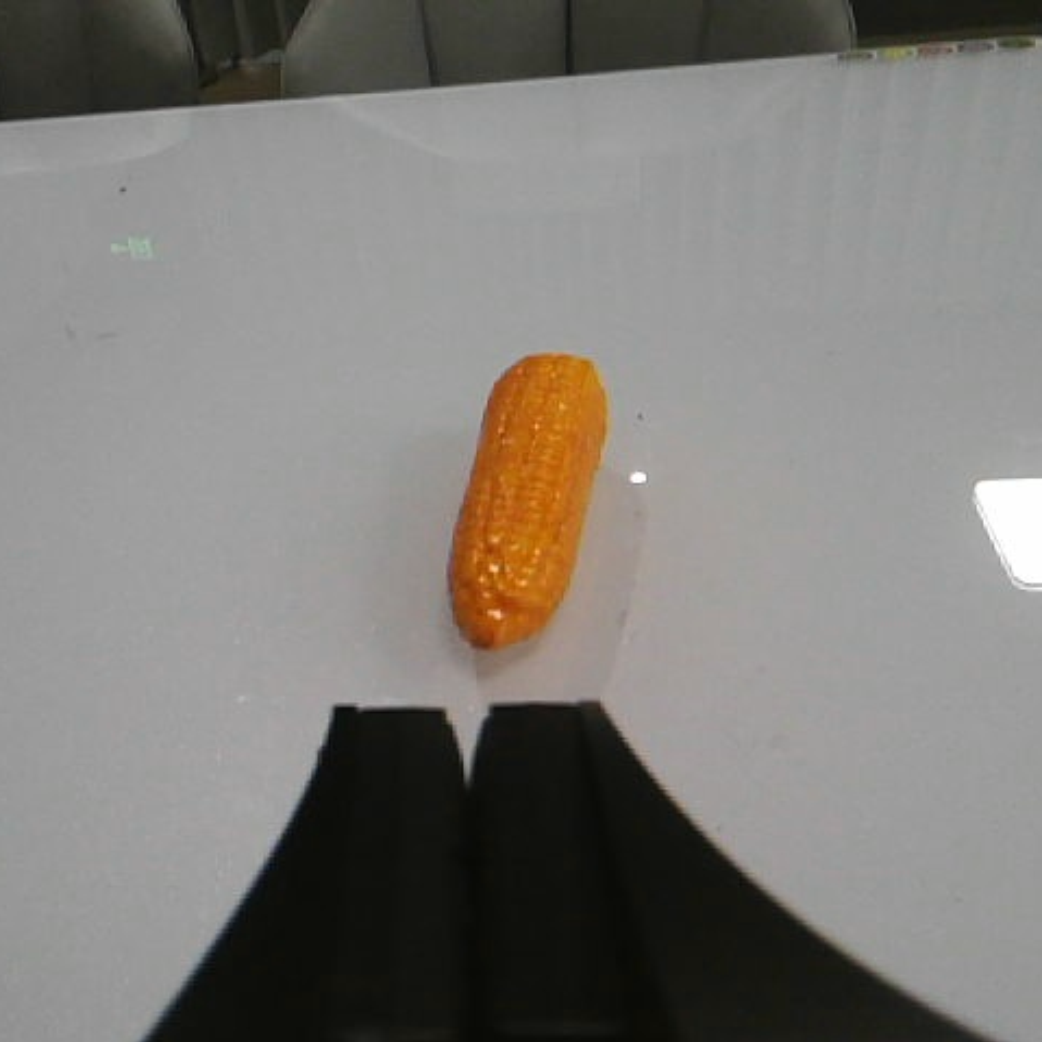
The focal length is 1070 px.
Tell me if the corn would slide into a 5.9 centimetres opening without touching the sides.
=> Yes
